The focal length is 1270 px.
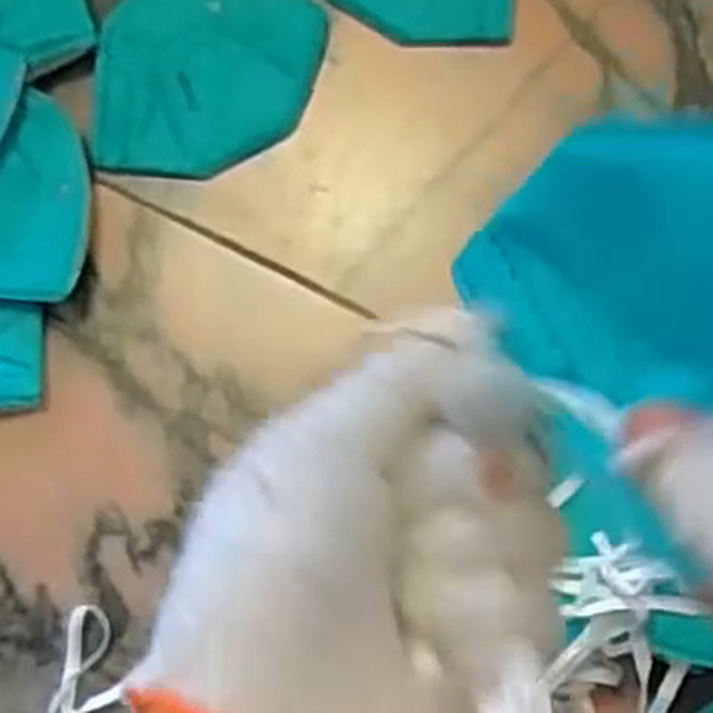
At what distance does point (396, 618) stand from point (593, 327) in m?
0.091

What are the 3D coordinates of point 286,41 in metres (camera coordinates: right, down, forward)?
(-0.036, -0.168, 0.702)

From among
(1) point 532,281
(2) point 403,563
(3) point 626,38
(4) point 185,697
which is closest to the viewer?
(4) point 185,697

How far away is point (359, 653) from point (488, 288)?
111 millimetres

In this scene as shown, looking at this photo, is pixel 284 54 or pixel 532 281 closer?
pixel 532 281

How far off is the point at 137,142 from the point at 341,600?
471 mm

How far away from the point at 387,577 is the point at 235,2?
1.616 ft

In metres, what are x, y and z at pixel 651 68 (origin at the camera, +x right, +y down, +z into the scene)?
(0.159, -0.155, 0.683)

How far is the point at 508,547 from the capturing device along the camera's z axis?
0.296m

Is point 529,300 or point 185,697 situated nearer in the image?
point 185,697

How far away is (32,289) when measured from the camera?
0.682m

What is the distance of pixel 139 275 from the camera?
69.0 centimetres

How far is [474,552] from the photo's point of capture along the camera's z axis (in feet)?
0.952

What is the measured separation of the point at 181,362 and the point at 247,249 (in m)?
0.070

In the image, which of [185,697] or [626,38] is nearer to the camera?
[185,697]

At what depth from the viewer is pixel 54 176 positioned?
2.262 feet

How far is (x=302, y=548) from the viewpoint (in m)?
0.265

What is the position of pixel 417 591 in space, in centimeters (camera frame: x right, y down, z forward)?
(1.4, 5.3, 28.4)

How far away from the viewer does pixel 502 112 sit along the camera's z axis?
0.693m

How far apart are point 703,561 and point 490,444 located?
0.187ft

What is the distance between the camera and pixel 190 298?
686 millimetres

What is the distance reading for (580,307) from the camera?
0.320 meters

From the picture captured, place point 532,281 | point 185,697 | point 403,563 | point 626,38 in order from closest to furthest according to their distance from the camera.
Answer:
1. point 185,697
2. point 403,563
3. point 532,281
4. point 626,38
